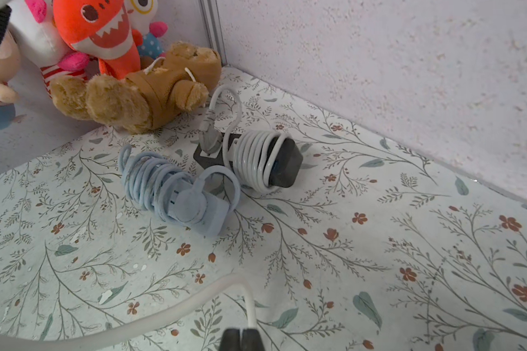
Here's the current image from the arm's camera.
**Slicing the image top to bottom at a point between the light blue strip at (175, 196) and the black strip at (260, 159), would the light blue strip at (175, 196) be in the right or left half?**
Left

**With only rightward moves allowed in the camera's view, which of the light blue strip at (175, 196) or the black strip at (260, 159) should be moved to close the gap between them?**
The light blue strip

